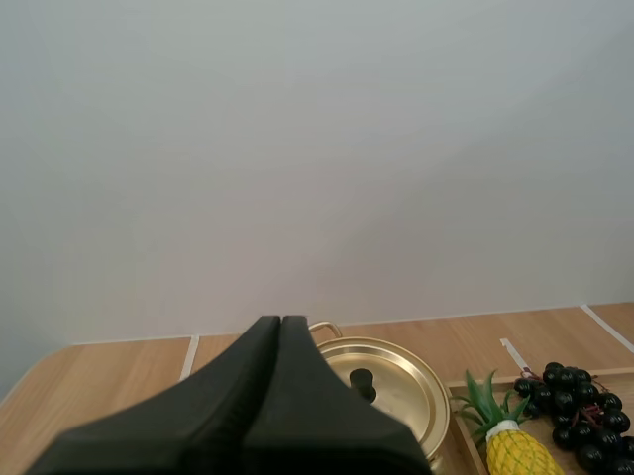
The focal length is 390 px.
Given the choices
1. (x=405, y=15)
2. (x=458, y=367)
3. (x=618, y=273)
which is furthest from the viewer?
(x=618, y=273)

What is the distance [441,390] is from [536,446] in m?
0.085

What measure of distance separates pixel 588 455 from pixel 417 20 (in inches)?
17.62

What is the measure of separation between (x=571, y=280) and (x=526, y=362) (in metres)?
0.199

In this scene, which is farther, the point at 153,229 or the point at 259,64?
the point at 153,229

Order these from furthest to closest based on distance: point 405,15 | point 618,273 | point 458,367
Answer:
point 618,273 > point 458,367 > point 405,15

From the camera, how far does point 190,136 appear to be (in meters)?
0.433

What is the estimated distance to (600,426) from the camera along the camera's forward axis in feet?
1.171

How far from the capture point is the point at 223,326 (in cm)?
58.4

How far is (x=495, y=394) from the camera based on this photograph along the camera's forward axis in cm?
43.0

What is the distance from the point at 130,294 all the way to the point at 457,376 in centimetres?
45.0

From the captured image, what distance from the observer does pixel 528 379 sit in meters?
0.429

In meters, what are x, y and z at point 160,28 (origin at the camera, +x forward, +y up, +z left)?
(0.373, 0.203, 0.159)

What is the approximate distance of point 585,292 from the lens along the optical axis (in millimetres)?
608

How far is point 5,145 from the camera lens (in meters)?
0.421

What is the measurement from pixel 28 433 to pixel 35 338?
203 mm

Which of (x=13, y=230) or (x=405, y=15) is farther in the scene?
(x=13, y=230)

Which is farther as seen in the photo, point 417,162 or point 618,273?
point 618,273

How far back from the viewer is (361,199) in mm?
494

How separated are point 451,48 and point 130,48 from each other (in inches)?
13.00

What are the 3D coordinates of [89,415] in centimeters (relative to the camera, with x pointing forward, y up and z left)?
(42.7, -20.3, 26.3)

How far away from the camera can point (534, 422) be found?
0.398 m

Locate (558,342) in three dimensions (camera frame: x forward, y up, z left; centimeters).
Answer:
(50.4, -14.3, -30.9)
